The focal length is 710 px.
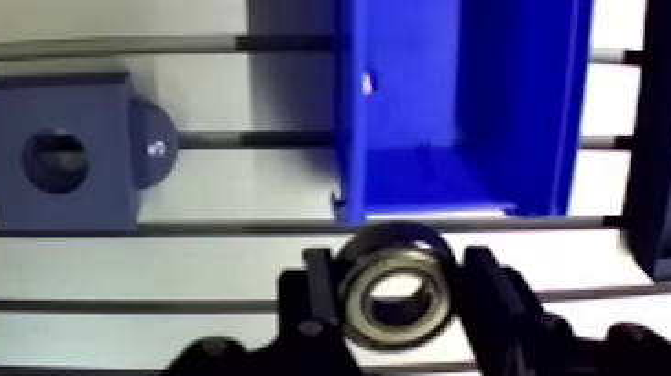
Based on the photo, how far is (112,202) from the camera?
0.331 meters

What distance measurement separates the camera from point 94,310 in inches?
15.21

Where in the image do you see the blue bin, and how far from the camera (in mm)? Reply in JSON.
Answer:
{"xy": [574, 35], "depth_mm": 279}

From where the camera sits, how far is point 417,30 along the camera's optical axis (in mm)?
339

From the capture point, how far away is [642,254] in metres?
0.391

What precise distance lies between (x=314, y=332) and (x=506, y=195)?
233 millimetres

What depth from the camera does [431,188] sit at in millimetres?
345

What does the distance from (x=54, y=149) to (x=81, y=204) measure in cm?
3.3

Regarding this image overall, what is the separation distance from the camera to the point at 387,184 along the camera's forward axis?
1.126 ft

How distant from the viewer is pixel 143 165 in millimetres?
339

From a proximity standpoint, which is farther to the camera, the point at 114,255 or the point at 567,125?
the point at 114,255

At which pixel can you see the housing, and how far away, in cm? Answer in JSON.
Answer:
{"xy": [57, 160], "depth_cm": 33.5}

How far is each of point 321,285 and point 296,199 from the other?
216mm

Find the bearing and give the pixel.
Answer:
[395, 285]

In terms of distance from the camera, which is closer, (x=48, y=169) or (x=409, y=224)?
(x=409, y=224)

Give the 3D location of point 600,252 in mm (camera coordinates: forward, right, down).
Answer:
(408, 162, 38)

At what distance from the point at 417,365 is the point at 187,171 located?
0.619ft

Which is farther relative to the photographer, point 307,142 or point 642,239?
point 642,239

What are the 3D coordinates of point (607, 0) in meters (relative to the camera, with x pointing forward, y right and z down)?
(0.345, 0.146, -0.099)

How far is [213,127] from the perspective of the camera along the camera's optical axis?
349 millimetres
